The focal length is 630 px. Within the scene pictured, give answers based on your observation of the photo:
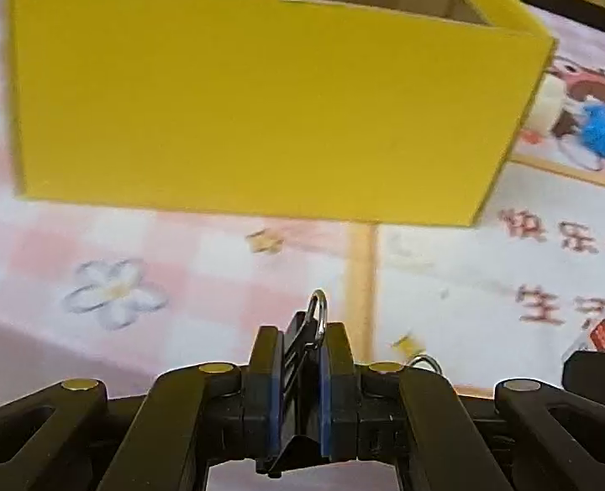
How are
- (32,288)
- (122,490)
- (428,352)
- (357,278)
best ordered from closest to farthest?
(122,490)
(32,288)
(428,352)
(357,278)

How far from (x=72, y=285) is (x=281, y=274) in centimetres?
9.3

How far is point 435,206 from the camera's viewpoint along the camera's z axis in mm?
319

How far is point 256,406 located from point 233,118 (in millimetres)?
185

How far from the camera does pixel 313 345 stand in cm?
12.5

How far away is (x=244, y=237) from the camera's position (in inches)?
11.69

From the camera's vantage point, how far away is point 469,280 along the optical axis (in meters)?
0.307

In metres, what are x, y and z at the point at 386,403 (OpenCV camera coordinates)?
(0.014, 0.026, 0.101)

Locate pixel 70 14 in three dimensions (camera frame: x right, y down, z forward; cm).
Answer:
(-9.0, -8.7, 21.9)

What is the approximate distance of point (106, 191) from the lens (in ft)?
0.933

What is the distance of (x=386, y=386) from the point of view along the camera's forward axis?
101mm

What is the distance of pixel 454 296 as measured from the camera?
29.6 centimetres

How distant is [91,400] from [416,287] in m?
0.224

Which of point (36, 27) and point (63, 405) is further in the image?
point (36, 27)

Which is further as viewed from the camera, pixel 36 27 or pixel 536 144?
pixel 536 144

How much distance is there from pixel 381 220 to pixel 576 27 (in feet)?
1.622

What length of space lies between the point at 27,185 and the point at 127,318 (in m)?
0.086

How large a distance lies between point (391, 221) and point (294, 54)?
0.368ft

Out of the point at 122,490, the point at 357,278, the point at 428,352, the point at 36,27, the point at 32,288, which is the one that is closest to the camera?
the point at 122,490

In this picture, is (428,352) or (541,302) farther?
(541,302)

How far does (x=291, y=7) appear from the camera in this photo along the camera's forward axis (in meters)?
0.229

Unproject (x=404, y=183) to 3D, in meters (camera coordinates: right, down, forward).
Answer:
(0.050, -0.030, 0.304)

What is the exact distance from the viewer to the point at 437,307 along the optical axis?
28.9 cm
